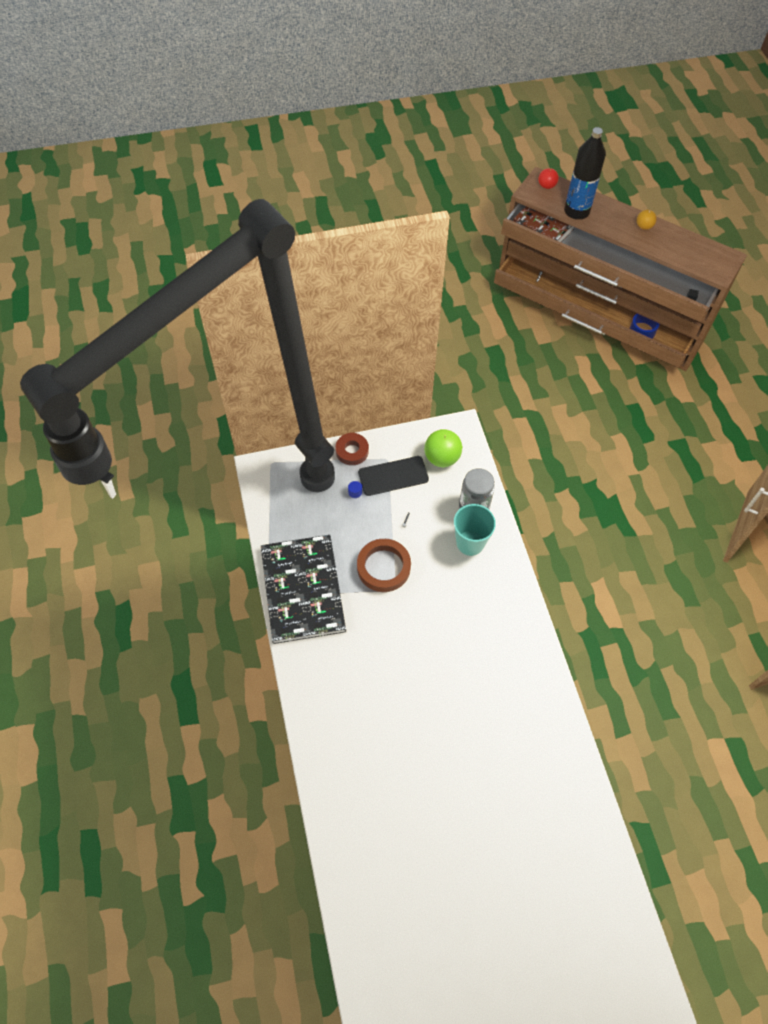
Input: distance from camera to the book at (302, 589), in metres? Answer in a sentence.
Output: Its depth is about 1.69m.
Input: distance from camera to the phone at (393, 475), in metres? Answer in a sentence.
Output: Its depth is about 1.83m.
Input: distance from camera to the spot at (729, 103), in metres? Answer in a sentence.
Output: Its depth is about 3.89m.
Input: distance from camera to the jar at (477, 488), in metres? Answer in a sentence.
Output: Its depth is about 1.70m.
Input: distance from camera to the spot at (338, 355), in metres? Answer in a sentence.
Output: Its depth is about 2.15m.
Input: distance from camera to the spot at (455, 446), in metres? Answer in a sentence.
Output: Its depth is about 1.80m.
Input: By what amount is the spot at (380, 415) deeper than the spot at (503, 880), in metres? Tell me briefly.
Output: Approximately 0.96m.
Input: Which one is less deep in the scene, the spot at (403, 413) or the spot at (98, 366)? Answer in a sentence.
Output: The closer one is the spot at (98, 366).
